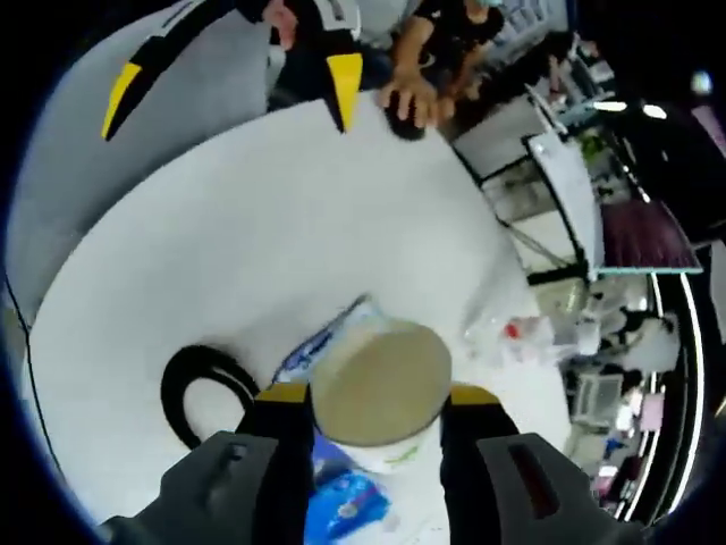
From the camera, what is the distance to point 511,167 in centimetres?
116.5

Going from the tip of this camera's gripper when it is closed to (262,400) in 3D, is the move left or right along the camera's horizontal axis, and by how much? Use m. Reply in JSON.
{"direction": "left", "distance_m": 0.055}

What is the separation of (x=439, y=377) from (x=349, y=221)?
7.56 inches

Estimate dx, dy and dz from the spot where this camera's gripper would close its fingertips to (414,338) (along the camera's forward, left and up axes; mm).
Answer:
(-8, -9, 23)

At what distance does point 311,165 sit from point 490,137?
65.81 inches

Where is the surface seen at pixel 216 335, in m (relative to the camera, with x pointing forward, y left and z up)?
(0.169, 0.135, -0.051)

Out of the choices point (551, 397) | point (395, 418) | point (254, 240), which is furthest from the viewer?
point (551, 397)

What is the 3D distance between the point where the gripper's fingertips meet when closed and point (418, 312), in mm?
149

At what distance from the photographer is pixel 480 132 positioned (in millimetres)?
1380

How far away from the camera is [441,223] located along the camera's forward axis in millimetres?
316

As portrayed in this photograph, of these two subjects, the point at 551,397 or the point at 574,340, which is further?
the point at 551,397

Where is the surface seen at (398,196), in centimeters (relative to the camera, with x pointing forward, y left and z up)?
(28.7, -3.0, 9.9)

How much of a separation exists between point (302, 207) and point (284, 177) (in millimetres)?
39

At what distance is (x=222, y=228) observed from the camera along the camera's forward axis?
7.30 inches

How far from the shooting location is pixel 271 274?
202mm

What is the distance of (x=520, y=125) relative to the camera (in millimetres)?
1133

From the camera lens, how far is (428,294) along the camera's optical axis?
28.3 cm

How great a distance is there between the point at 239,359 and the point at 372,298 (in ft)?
0.471

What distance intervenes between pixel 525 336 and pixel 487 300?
125 millimetres

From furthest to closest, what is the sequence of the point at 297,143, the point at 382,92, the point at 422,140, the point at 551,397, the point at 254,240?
the point at 551,397 → the point at 422,140 → the point at 382,92 → the point at 297,143 → the point at 254,240

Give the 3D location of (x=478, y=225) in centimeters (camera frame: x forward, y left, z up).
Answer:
(35.9, -16.8, 8.3)

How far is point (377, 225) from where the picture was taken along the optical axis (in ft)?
0.867

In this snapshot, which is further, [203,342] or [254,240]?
[254,240]

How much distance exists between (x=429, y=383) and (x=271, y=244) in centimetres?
18.0

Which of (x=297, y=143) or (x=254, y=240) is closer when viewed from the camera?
(x=254, y=240)

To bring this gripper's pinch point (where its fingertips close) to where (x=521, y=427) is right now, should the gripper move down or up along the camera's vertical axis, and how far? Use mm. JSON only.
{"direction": "down", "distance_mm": 257}

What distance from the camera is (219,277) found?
179 millimetres
